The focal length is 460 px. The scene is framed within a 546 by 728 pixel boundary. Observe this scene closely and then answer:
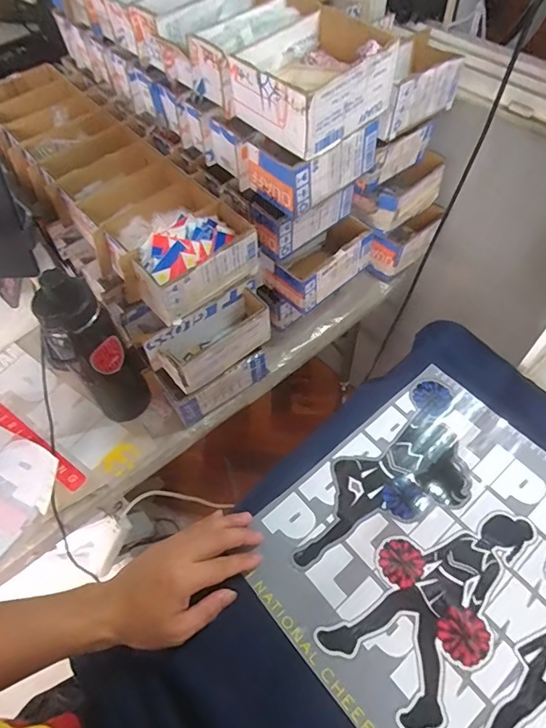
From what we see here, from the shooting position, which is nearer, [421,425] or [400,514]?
[400,514]

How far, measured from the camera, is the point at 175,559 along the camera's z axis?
0.431 m

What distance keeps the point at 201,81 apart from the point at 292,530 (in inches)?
22.20

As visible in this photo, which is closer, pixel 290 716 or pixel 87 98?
pixel 290 716

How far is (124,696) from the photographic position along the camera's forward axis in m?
0.407

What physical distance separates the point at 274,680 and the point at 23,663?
0.216m

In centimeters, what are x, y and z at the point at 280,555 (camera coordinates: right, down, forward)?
(0.8, 19.9, 47.5)

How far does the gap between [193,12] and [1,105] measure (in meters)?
0.455

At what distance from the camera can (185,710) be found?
0.406 meters

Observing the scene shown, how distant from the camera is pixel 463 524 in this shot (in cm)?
48.4

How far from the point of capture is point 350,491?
20.03 inches

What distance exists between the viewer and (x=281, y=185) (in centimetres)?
57.3

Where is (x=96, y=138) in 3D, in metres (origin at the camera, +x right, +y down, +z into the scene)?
(-0.285, -0.363, 0.735)

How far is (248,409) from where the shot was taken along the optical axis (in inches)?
59.70

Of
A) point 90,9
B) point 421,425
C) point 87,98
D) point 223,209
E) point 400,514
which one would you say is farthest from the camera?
point 87,98

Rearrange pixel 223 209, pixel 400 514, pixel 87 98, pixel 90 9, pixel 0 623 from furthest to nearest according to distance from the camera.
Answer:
1. pixel 87 98
2. pixel 90 9
3. pixel 223 209
4. pixel 400 514
5. pixel 0 623

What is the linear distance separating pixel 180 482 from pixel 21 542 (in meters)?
0.852

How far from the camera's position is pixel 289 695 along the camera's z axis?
412 mm

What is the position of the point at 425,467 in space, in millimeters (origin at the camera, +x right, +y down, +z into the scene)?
(175, 118, 522)

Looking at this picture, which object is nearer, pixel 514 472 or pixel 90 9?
pixel 514 472

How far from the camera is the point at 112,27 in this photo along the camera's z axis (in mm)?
657

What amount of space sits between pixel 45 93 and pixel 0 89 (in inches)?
4.26

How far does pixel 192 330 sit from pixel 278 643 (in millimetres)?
400
